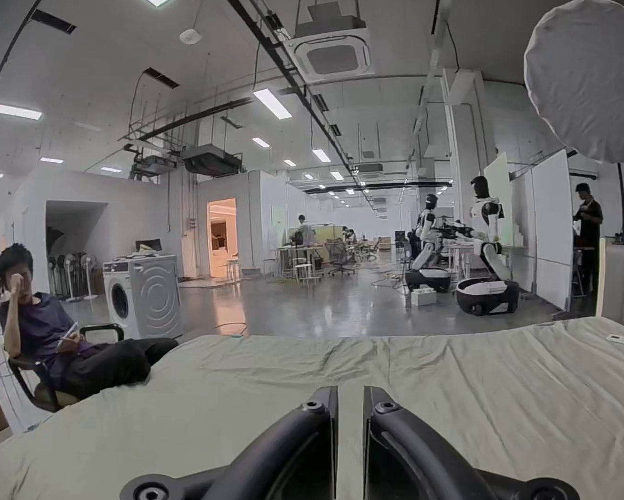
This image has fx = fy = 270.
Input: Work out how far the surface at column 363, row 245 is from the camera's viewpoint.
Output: 6.93 m.
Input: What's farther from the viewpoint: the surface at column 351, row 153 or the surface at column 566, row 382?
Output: The surface at column 351, row 153.
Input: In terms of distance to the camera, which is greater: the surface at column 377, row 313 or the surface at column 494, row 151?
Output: The surface at column 494, row 151.
